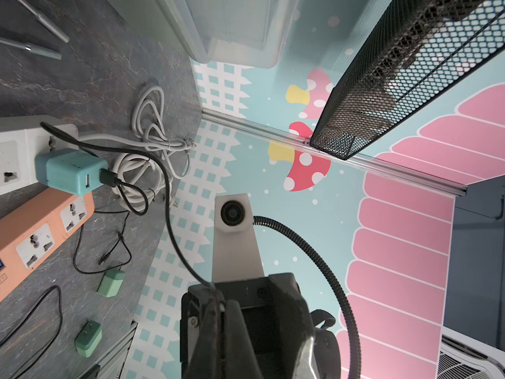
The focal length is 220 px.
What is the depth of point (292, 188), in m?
0.802
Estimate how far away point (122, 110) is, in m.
0.349
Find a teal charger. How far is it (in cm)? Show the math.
Location: (67, 169)
Edge pixels: (62, 190), (75, 150)
Size in pixels = √((75 − 62)² + (190 − 150)²) = 42 px
Real size ≈ 4.1 cm
Distance = focal length × real size ÷ size in pixels = 220 × 4.1 ÷ 42 = 21.5 cm
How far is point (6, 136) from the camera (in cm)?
17.1
